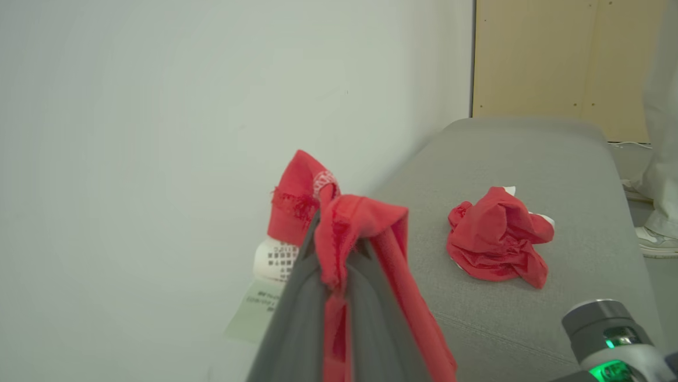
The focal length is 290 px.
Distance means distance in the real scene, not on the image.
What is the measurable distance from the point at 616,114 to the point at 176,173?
6.866ft

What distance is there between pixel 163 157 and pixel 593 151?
38.95 inches

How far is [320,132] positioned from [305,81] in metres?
0.122

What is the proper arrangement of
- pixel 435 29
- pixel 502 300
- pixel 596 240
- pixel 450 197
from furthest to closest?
1. pixel 435 29
2. pixel 450 197
3. pixel 596 240
4. pixel 502 300

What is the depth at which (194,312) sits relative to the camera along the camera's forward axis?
49.6 cm

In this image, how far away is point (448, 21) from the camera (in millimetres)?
1187

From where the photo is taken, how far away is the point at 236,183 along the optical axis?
0.514 meters

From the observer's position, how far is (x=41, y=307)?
1.068ft

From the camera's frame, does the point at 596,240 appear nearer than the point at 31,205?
No

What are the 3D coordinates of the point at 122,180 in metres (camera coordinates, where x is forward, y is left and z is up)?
(0.368, 0.287, 0.014)

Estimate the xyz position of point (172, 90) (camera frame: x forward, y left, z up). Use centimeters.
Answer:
(39.2, 23.6, 14.2)

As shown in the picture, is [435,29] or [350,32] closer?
[350,32]

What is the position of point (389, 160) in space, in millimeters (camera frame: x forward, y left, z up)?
(969, -174, 106)

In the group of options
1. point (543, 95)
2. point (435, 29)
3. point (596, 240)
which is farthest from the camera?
point (543, 95)

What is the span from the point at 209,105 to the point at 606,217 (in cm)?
71.7

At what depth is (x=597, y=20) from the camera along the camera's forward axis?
1.313m

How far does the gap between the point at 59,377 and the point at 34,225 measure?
0.209 meters

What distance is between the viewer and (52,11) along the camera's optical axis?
27.1cm

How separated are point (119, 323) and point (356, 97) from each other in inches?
26.42

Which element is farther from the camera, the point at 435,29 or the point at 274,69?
the point at 435,29

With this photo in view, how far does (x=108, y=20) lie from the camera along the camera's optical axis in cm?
31.3

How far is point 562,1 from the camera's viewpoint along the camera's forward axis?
1.335 metres

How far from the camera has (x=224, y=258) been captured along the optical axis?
0.526m
